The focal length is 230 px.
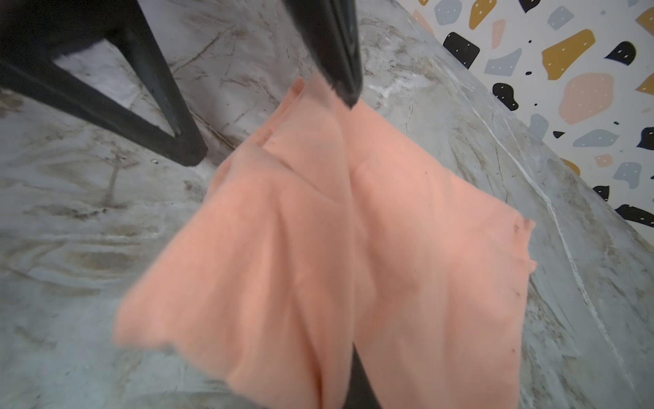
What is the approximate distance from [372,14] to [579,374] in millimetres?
429

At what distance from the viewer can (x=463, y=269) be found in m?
0.172

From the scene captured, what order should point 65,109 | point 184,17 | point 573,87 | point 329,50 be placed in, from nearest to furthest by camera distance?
point 329,50, point 65,109, point 184,17, point 573,87

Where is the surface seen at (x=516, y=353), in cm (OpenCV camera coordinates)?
(13.4, 9.7, 15.7)

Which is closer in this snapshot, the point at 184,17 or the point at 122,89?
the point at 122,89

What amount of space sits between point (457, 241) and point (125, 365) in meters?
0.217

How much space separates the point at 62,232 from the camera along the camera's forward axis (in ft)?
0.390

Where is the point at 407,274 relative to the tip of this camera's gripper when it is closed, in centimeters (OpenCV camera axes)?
(5.7, -0.6, 5.6)

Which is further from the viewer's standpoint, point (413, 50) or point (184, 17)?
point (413, 50)

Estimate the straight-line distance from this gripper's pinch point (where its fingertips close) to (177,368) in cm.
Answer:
7.7

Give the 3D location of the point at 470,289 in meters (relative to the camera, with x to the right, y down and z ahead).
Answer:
(0.108, 0.059, 0.167)

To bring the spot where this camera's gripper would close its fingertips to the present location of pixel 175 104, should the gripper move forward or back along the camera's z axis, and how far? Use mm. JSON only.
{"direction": "forward", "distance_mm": 20}

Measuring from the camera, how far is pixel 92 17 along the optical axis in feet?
0.307

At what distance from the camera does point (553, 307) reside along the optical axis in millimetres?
215

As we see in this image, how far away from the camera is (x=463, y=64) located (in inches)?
14.85

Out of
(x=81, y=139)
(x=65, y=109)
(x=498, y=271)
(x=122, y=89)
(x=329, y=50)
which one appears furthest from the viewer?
(x=498, y=271)

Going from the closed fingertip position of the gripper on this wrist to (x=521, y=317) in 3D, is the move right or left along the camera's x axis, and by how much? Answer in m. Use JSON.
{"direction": "right", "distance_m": 0.149}

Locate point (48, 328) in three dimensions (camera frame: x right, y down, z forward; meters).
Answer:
(-0.124, 0.054, 0.104)

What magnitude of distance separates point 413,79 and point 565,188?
0.822 feet

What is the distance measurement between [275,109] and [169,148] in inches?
4.16

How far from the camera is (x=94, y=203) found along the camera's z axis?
0.128 meters

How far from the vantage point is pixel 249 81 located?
0.658 ft

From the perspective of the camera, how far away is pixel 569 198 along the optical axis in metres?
0.304

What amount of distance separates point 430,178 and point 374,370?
143mm

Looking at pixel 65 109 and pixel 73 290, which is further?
pixel 73 290

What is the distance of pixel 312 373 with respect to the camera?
0.076 meters

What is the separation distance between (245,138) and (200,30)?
0.372ft
